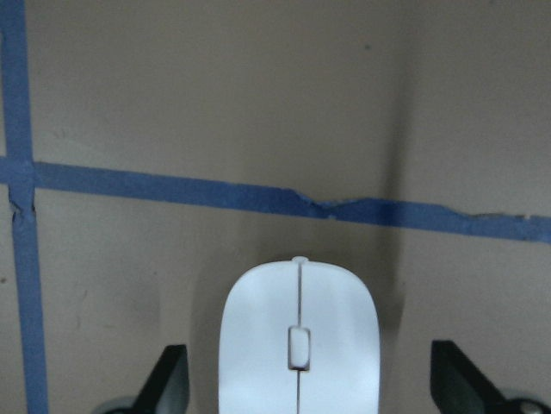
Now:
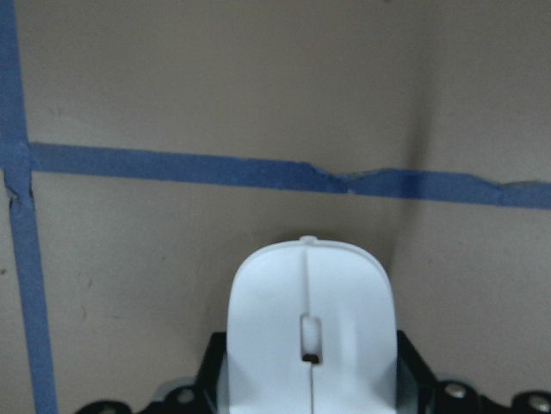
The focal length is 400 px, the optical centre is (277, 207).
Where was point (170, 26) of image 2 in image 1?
[170, 61]
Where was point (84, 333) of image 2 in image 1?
[78, 341]
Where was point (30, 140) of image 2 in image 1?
[35, 159]
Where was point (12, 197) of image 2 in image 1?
[15, 211]
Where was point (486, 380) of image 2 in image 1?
hidden
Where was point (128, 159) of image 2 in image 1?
[126, 180]
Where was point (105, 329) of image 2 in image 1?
[98, 337]
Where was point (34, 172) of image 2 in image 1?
[37, 189]
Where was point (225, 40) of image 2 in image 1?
[219, 75]
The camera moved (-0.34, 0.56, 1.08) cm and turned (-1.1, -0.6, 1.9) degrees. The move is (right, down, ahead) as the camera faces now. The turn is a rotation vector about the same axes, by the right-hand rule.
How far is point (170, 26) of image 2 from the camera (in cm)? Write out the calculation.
Same point in image 1: (170, 61)
Lens distortion: small
With the camera's turn undone = (170, 61) rotated by (1.1, 0.6, -1.9) degrees = (169, 56)
Disparity in y = 56 − 26 = 30 px
Pixels from centre = 56 − 207 = -151 px
Depth = (focal length × move down − pixels from centre × move ahead) / disparity = (400 × 0.56 − (-151) × 1.08) / 30 = (224 − (-163.08)) / 30 = 387.08 / 30 = 12.9 cm
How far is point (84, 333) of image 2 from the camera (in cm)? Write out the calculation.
Same point in image 1: (78, 341)
Lens distortion: small
With the camera's turn undone = (78, 341) rotated by (1.1, 0.6, -1.9) degrees = (89, 338)
Disparity in x = 89 − 84 = 5 px, too small to triangulate
Depth ≈ 15.9 cm
